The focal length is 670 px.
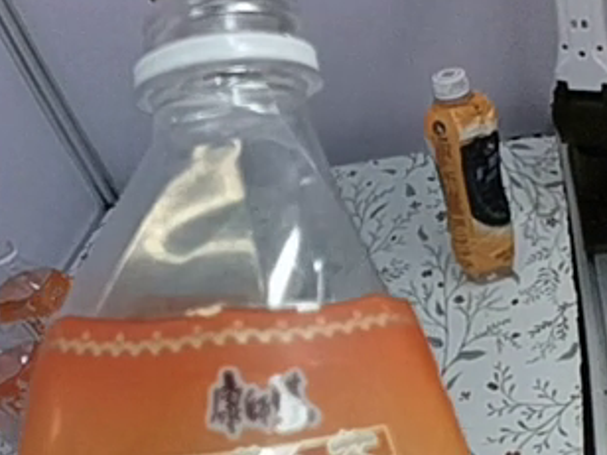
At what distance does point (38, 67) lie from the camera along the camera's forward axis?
1.00m

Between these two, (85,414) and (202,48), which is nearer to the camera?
(85,414)

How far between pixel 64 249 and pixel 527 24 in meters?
0.76

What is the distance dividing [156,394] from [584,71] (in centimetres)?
63.2

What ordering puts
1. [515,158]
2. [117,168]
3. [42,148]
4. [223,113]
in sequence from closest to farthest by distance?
[223,113]
[515,158]
[42,148]
[117,168]

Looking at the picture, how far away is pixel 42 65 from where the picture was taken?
1.00 m

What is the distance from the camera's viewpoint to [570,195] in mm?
719

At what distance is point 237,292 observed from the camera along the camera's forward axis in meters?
0.07

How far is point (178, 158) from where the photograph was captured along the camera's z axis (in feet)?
0.29

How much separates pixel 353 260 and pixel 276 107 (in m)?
0.03

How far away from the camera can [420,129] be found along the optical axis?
94.9 centimetres

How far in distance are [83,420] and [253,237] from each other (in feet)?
0.09

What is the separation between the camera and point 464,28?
2.759 feet

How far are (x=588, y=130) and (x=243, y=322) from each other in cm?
64.5

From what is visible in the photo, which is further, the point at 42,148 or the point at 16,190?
the point at 42,148

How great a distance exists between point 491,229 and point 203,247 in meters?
0.57

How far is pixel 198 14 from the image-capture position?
9.8cm

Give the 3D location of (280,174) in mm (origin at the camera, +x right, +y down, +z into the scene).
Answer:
(-3, -7, 86)

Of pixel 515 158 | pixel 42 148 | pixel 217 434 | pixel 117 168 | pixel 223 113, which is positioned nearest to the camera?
pixel 217 434

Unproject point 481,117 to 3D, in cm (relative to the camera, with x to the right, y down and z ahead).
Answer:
(15.3, -9.6, 56.2)

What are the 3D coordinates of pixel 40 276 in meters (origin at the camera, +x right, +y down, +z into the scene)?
(-0.276, 0.049, 0.668)

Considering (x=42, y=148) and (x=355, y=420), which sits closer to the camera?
(x=355, y=420)

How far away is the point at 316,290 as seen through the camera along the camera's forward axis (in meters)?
0.07
